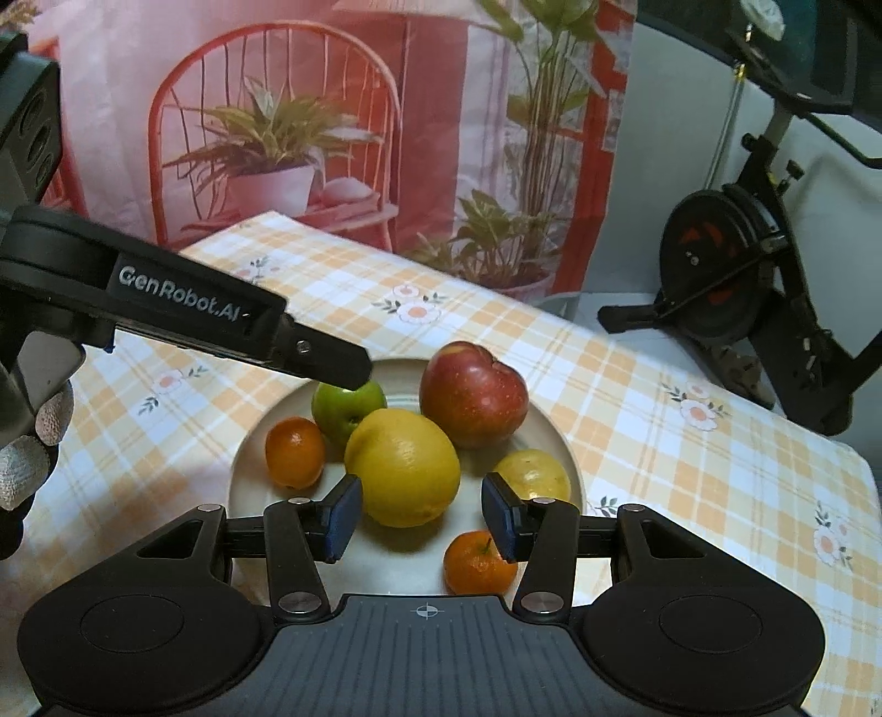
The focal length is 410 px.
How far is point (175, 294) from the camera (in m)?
0.084
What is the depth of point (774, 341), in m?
0.778
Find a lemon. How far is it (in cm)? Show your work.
Position in the image: (405, 461)
Endpoints: (377, 409), (428, 521)
Size in the image = √((428 - 377)² + (521 - 409)²) = 123 px
Actual size ≈ 6.2 cm
Depth = focal length × actual size / size in the image = 410 × 6.2 / 123 = 20.7 cm
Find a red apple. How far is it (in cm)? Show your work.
Position in the image: (476, 396)
Endpoints: (433, 356), (512, 434)
Size in the image = √((512 - 433)² + (434 - 356)²) = 111 px
Actual size ≈ 6.4 cm
Depth = focal length × actual size / size in the image = 410 × 6.4 / 111 = 23.6 cm
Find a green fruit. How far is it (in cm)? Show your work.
Position in the image: (338, 409)
Endpoints: (319, 427), (367, 382)
Size in the image = √((367 - 319)² + (427 - 382)²) = 66 px
Actual size ≈ 3.9 cm
Depth = focal length × actual size / size in the image = 410 × 3.9 / 66 = 24.2 cm
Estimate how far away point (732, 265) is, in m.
0.858
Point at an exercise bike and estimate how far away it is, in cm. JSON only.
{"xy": [727, 240], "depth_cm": 85.9}
